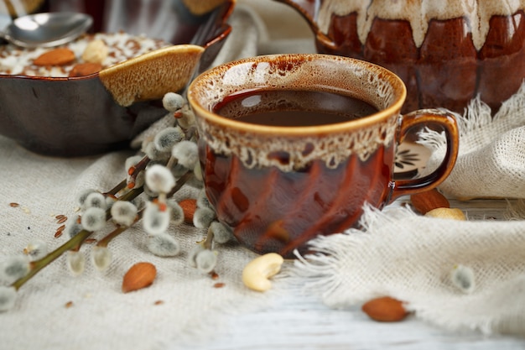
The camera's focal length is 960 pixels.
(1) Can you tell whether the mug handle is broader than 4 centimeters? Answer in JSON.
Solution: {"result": false}
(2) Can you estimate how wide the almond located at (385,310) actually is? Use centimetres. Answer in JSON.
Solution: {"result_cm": 1.1}
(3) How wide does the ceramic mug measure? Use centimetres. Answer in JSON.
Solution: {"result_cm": 11.3}
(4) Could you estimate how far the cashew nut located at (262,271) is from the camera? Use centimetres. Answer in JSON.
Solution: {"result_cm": 42.0}
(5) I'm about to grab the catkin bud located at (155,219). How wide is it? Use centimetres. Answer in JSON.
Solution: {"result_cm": 1.2}
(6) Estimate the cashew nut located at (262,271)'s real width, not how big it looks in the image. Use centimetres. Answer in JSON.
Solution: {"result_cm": 1.4}
